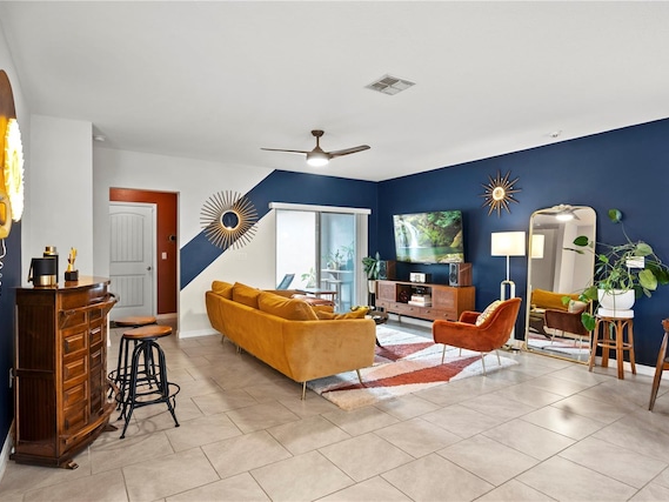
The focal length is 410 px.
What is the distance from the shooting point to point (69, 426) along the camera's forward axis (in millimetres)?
2528

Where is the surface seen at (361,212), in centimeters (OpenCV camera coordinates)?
(51, -73, 776)

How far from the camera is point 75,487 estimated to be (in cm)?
226

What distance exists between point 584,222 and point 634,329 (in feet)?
4.17

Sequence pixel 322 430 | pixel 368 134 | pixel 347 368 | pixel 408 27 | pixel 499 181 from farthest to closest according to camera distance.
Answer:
pixel 499 181, pixel 368 134, pixel 347 368, pixel 322 430, pixel 408 27

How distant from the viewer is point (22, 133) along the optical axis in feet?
11.7

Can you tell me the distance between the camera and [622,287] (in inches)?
161

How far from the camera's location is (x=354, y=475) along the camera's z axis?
2366 millimetres

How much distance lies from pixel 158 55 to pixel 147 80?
1.63 feet

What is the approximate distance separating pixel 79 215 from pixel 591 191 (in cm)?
565

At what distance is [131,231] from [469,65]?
6.38m

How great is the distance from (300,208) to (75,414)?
4914 millimetres

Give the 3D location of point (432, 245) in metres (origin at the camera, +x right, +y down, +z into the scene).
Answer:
(1.58, -0.10, 6.67)

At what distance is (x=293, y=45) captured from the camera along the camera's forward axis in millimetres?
2715

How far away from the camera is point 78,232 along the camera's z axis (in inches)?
171

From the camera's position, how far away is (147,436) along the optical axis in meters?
2.86

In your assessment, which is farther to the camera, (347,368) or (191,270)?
(191,270)

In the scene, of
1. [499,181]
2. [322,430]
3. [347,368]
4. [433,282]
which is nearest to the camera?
[322,430]

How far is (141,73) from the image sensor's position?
3176 millimetres

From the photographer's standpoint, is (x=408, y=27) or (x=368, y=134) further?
(x=368, y=134)

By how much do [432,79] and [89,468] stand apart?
3497mm

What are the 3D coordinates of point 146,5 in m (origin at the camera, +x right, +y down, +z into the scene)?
(-1.03, -1.35, 2.29)

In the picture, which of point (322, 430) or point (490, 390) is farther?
point (490, 390)
